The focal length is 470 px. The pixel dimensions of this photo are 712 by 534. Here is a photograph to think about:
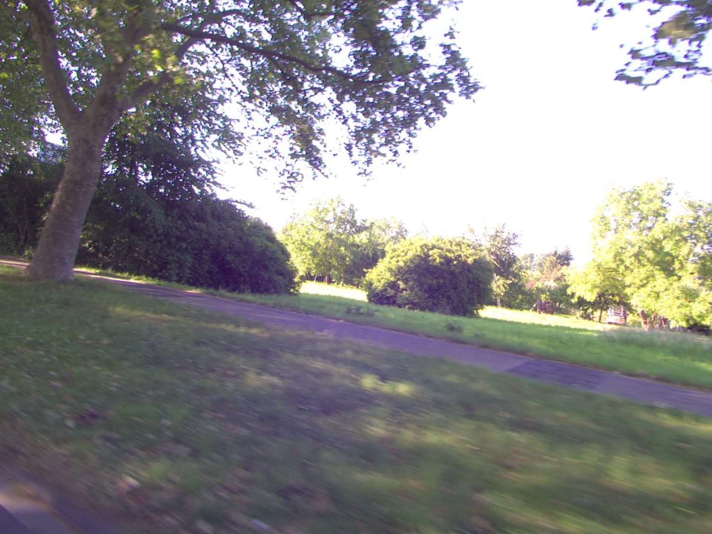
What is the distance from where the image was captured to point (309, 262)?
62341 mm

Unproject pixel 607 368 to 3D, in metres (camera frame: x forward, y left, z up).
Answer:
(8.82, -4.93, -1.91)

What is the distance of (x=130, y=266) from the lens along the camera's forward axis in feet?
79.6

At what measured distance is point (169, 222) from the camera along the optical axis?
24.4 m

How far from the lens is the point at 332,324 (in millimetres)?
11617

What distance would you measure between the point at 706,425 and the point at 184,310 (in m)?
9.31

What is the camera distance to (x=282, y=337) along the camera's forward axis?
8.23 meters

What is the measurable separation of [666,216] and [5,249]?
1925 inches

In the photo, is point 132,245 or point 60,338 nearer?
point 60,338

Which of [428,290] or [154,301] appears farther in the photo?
[428,290]

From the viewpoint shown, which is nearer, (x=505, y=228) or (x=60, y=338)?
(x=60, y=338)

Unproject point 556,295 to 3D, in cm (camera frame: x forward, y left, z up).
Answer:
(5342, -2356, -322)

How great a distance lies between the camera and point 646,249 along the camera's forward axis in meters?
38.1

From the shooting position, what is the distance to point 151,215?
22808 mm

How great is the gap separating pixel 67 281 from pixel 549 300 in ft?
168

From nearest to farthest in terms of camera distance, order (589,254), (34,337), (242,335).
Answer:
(34,337)
(242,335)
(589,254)

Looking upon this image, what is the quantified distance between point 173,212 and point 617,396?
2428cm

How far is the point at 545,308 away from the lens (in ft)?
172

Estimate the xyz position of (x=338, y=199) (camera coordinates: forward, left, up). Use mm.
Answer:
(67352, 2430, 9160)

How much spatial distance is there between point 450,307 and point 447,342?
23.9m

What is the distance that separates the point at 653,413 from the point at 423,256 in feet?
94.5

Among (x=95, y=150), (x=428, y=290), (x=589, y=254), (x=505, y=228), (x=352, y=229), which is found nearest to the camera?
(x=95, y=150)

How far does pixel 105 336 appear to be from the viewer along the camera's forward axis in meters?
6.69
